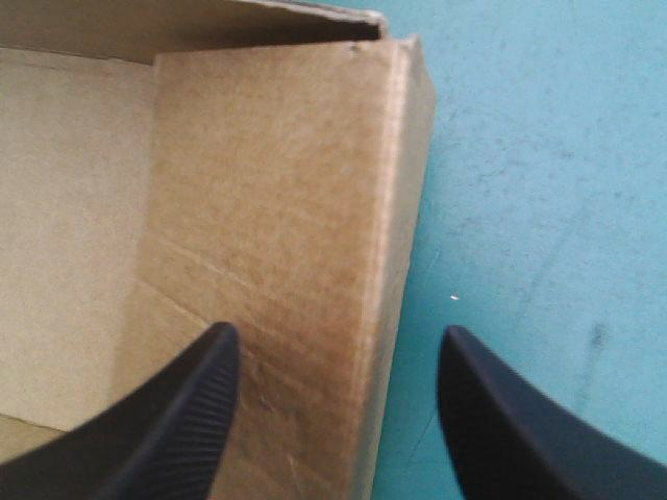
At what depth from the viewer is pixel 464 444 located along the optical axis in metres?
0.10

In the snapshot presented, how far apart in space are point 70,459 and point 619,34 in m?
0.25

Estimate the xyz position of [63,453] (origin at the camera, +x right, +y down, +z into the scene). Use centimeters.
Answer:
(-3.5, 3.0, 6.8)

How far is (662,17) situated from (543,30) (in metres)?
0.05

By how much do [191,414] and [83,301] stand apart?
0.19 metres

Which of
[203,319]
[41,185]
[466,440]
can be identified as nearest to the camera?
[466,440]

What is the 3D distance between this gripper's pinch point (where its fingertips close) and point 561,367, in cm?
13.5

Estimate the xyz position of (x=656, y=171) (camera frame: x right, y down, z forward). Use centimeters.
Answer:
(13.4, -2.3, 21.5)

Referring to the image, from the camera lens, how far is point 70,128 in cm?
26.0

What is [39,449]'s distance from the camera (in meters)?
0.07

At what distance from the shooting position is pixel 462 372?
0.336 feet

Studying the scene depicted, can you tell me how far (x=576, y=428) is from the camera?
79mm

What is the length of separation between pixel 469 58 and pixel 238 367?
175 mm

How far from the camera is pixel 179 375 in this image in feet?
0.30

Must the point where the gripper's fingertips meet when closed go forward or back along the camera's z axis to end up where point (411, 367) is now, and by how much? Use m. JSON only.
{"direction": "forward", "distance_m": 0.104}

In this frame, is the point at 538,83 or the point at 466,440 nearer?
the point at 466,440

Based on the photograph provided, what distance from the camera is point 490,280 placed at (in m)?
0.22

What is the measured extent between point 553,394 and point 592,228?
2.79 inches

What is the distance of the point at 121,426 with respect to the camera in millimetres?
76

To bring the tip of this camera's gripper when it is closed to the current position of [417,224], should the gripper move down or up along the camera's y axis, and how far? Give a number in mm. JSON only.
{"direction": "up", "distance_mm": 33}

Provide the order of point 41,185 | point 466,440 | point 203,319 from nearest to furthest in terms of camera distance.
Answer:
point 466,440
point 203,319
point 41,185

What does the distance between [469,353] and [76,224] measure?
0.22 meters

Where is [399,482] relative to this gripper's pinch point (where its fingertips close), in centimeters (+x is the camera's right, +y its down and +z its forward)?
(2.8, 7.8, 10.0)

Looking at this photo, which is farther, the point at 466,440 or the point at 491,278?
the point at 491,278

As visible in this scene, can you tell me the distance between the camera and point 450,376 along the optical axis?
0.359 feet

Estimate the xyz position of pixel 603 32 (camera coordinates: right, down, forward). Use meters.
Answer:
(0.117, -0.083, 0.223)

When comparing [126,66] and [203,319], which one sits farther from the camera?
[126,66]
